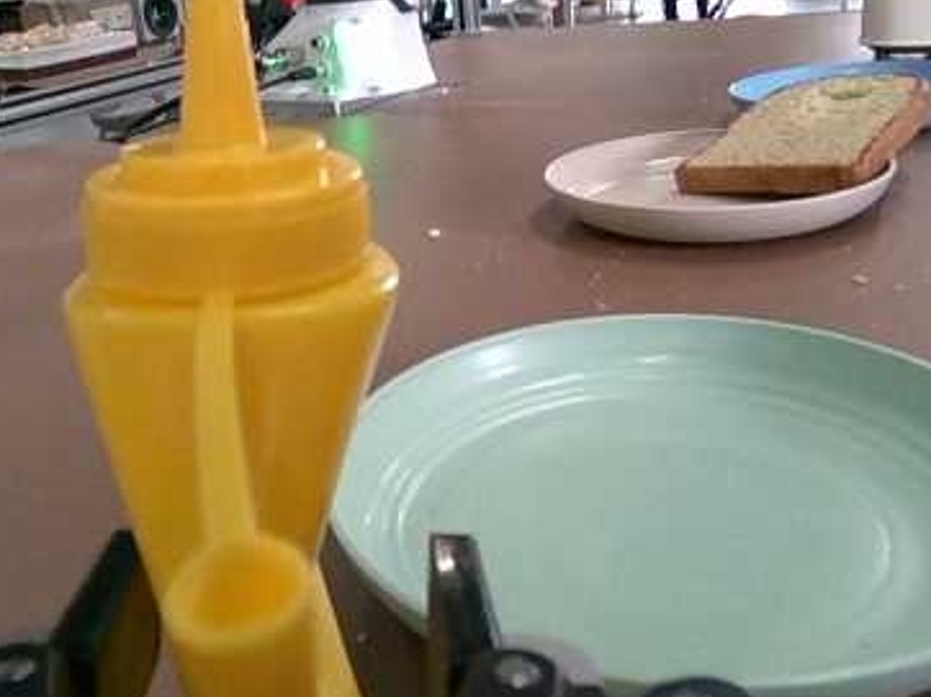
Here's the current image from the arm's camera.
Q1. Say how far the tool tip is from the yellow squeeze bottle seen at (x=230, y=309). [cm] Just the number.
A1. 7.5

